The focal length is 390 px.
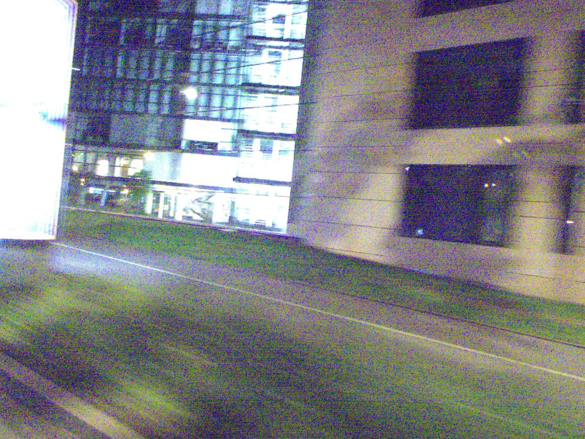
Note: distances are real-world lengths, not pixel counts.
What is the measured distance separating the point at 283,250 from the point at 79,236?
6600mm

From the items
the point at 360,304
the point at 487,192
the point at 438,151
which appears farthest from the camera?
the point at 487,192

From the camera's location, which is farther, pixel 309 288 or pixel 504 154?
pixel 504 154

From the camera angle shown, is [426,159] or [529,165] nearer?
[529,165]

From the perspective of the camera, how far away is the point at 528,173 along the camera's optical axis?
1101 cm

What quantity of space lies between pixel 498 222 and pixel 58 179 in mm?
11214

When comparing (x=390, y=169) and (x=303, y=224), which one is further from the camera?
(x=303, y=224)

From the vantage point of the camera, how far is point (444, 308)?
7301 mm

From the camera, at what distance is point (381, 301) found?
7.58 m

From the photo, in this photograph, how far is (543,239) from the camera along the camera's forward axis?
10770 millimetres

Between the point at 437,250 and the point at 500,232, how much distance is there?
1.74 meters

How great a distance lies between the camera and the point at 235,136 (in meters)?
28.8

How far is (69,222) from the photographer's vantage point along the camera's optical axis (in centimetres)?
1371

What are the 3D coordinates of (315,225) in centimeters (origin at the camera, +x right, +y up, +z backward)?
(82, -22, -1397)

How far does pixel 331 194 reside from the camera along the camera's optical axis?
45.1 ft

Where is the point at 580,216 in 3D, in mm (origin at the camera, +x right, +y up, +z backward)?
(7375, 59, -10427)

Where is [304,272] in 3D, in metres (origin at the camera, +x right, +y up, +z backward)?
(0.27, -1.16, -8.91)

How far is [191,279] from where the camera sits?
7448 millimetres

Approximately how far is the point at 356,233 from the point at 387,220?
3.58 feet

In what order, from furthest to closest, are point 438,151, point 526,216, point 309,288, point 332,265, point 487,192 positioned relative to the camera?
point 487,192, point 438,151, point 526,216, point 332,265, point 309,288

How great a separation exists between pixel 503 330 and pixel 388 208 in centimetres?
654

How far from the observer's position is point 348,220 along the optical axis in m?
13.4

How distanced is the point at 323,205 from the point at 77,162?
126 feet
